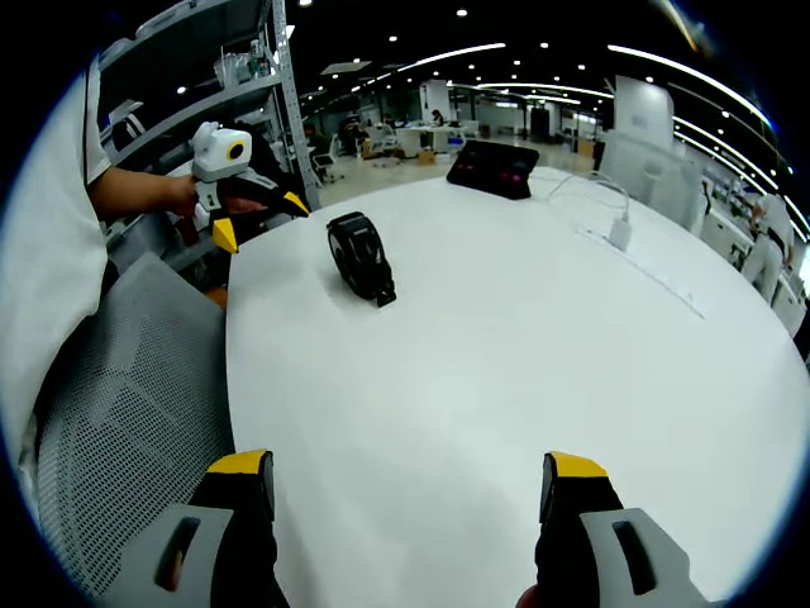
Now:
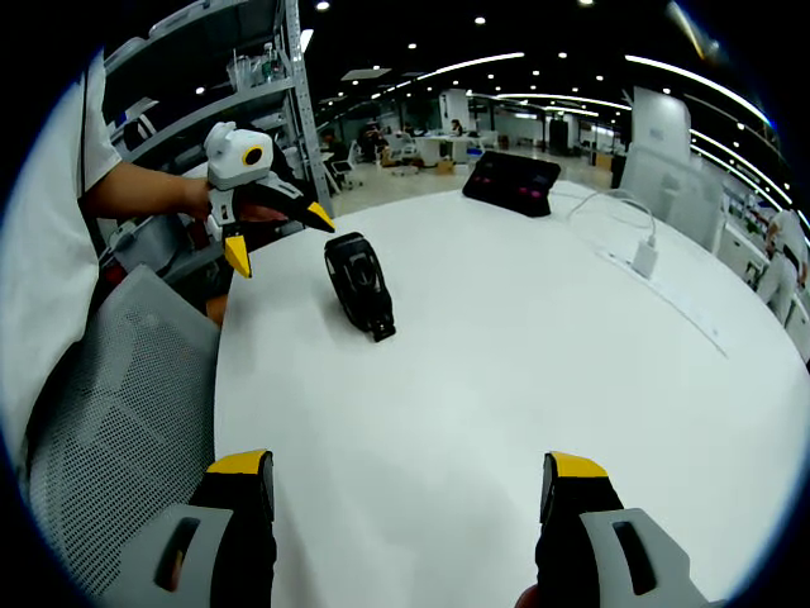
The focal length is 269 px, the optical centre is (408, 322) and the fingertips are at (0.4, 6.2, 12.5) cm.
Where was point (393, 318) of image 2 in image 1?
[394, 285]
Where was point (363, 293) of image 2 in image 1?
[366, 264]
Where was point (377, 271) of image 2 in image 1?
[378, 244]
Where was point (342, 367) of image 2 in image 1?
[349, 331]
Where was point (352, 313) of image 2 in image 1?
[356, 282]
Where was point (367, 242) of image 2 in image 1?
[368, 219]
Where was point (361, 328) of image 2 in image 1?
[363, 296]
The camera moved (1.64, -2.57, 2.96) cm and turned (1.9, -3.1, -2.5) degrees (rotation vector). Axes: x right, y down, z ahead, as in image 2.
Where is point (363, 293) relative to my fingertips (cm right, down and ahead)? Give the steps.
In image 1: (366, 264)
Lens distortion: small
Corrected for the turn = (366, 264) rotated by (-1.9, 3.1, 2.5) degrees = (383, 272)
Disparity in y = 272 - 293 = -21 px
Pixels from centre = 272 - 322 = -50 px
Depth = (focal length × move down - pixels from centre × move ahead) / disparity = (269 × (-2.57) - (-50) × 2.96) / (-21) = (-691.33 - (-148)) / (-21) = -543.33 / (-21) = 25.9 cm
Right of the camera = (x - centre x) × depth / focal length = (363 - 408) × 25.9 / 269 = -4.3 cm
Down from the camera = (y - centre y) × depth / focal length = (293 - 322) × 25.9 / 269 = -2.8 cm
From the fingertips = (right, down, depth) - fingertips = (-4.3, -2.8, 25.9) - (0.4, 6.2, 12.5) = (-4.7, -9.0, 13.4) cm
Is that point where the fingertips would close? no
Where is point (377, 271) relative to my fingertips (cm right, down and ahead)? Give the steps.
In image 1: (378, 244)
Lens distortion: small
Corrected for the turn = (378, 244) rotated by (-1.9, 3.1, 2.5) degrees = (396, 253)
Disparity in x = 396 - 377 = 19 px
Pixels from centre = 396 - 408 = -12 px
Depth = (focal length × move right - pixels from centre × move ahead) / disparity = (269 × 1.64 - (-12) × 2.96) / 19 = (441.16 - (-35.52)) / 19 = 476.68 / 19 = 25.1 cm
Right of the camera = (x - centre x) × depth / focal length = (377 - 408) × 25.1 / 269 = -2.9 cm
Down from the camera = (y - centre y) × depth / focal length = (271 - 322) × 25.1 / 269 = -4.8 cm
From the fingertips = (right, down, depth) - fingertips = (-2.9, -4.8, 25.1) - (0.4, 6.2, 12.5) = (-3.3, -11.0, 12.6) cm
Is that point where the fingertips would close? no
